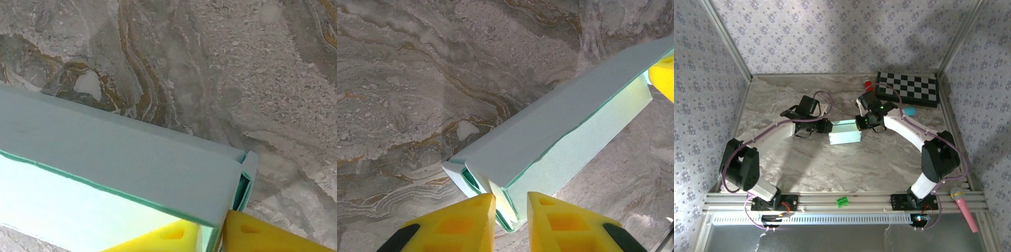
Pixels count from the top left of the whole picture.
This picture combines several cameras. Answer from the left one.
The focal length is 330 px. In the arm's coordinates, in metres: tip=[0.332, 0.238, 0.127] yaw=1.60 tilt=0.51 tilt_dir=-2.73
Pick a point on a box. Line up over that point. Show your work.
Box: at (89, 150)
Spot straight below the gripper: (245, 169)
Error right in the image ≈ -0.033 m
Error up in the image ≈ 0.025 m
Image right, in the arm's axes = (cos(yaw), sin(yaw)) = (cos(1.60), sin(1.60)) = (-0.029, 1.000)
Image up, in the arm's axes = (-sin(yaw), cos(yaw)) = (-1.000, -0.029)
Move = error right × image right + error up × image up = -0.033 × (-0.029, 1.000) + 0.025 × (-1.000, -0.029) = (-0.024, -0.034) m
New position = tip + move = (0.332, 0.238) + (-0.024, -0.034) = (0.308, 0.204) m
Distance to move = √((-0.024)² + (-0.034)²) = 0.042 m
Lined up before moving (within 0.02 m)? 0.042 ≥ 0.02, so no
